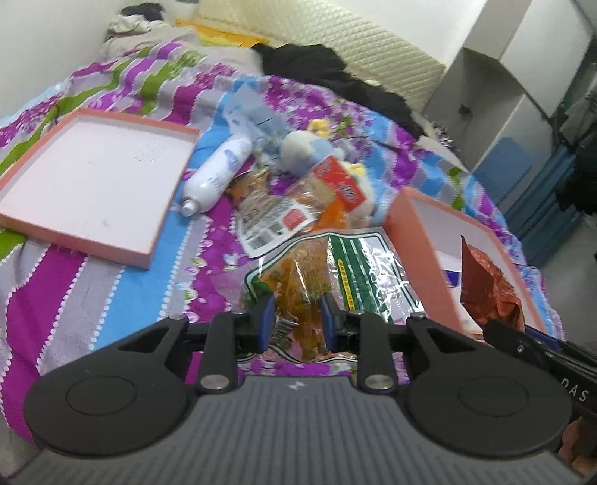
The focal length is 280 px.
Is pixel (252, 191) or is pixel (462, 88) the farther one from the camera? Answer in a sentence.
Between pixel (252, 191) and pixel (462, 88), the greater distance from the camera belongs to pixel (462, 88).
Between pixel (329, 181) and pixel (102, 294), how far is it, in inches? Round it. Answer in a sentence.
Between pixel (102, 294) and pixel (329, 181), the distance is 15 inches.
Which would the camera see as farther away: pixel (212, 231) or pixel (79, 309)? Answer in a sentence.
As for pixel (212, 231) and pixel (79, 309), the farther away is pixel (212, 231).
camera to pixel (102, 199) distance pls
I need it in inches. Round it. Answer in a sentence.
The estimated depth of pixel (102, 199) from the camera is 14 inches.
